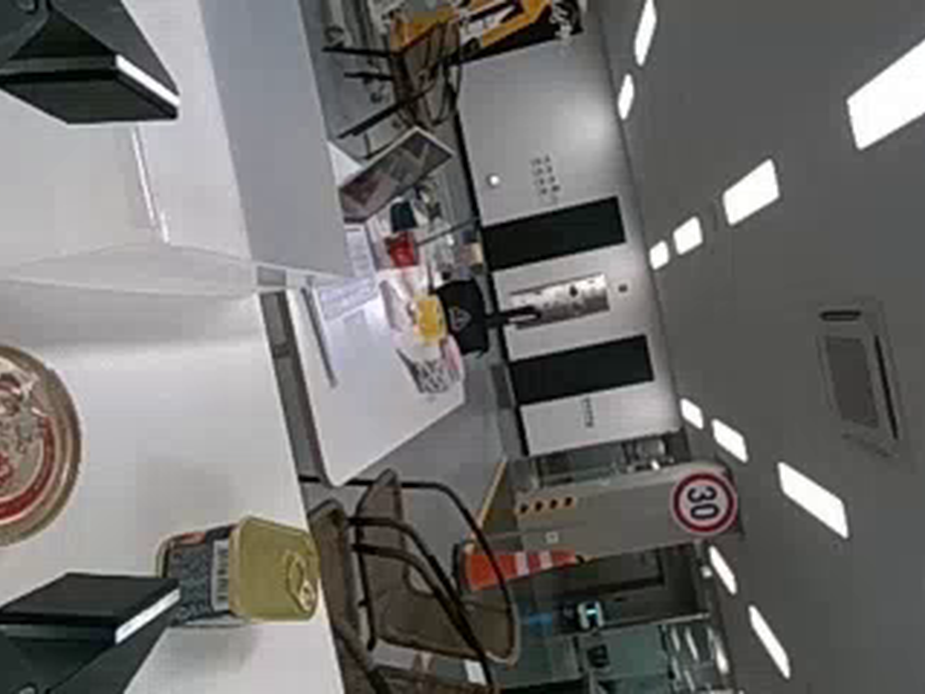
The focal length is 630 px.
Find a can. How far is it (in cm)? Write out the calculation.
Pixel: (244, 568)
Opposite edges: (235, 525), (244, 623)
Size in the image = √((244 - 235)² + (623 - 525)²) = 98 px
Physical size ≈ 5.1 cm
Depth = focal length × physical size / size in the image = 630 × 5.1 / 98 = 32.8 cm
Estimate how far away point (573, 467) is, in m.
7.55
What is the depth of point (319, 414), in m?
0.86
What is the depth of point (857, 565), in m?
3.80
